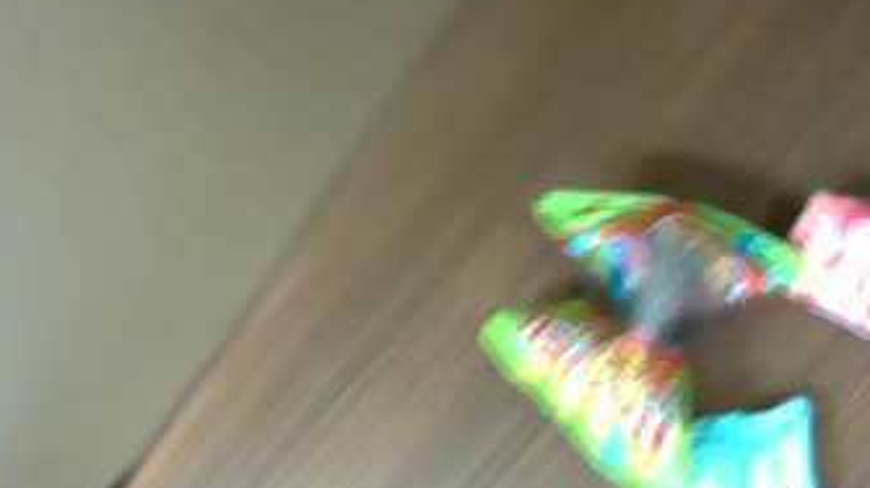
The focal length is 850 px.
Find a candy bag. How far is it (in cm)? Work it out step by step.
Pixel: (603, 377)
Endpoints: (537, 309), (686, 457)
Apparent size = √((686 − 537)² + (457 − 309)²) = 210 px
True size ≈ 11.6 cm
Distance = focal length × true size / apparent size = 850 × 11.6 / 210 = 47.0 cm
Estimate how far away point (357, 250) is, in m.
0.634
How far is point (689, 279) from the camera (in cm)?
44.2
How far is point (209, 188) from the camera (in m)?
0.583
